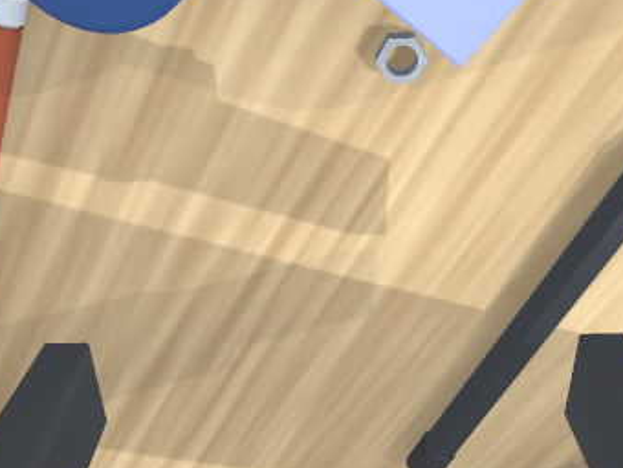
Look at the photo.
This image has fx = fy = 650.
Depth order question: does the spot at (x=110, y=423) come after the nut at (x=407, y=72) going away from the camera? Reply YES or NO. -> YES
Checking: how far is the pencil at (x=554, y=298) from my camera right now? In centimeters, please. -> 16.0 cm
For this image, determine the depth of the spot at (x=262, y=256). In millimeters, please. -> 169 mm
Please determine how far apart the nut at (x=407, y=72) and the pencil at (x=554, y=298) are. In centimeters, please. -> 6.8 cm
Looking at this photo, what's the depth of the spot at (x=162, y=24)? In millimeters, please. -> 138 mm
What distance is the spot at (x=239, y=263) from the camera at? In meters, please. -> 0.170 m
